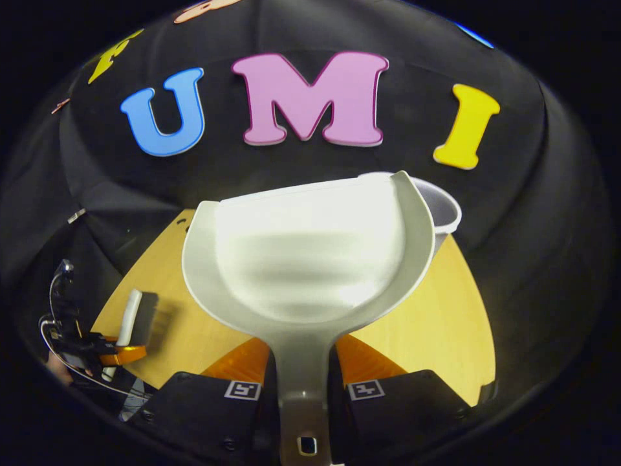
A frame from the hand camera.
Input: The dustpan at (308, 259): less than 0.3 meters from camera?
Output: yes
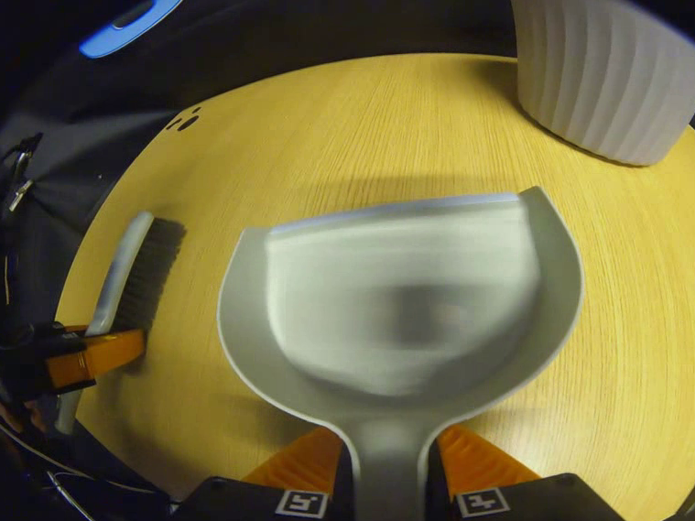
Input: Point (377, 122): less than 0.17 meters from camera?
Output: no
